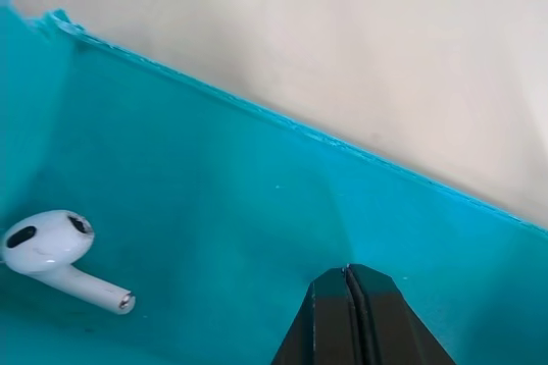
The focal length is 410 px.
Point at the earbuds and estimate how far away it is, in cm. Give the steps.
Location: (56, 250)
Edge pixels: (60, 290), (89, 222)
Size in the image = √((89 − 60)² + (290 − 222)²) = 74 px
True size ≈ 1.9 cm
Distance = focal length × true size ÷ size in the image = 410 × 1.9 ÷ 74 = 10.5 cm
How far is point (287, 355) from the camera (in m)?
0.065
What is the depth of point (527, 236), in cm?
12.1
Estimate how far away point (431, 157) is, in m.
0.114
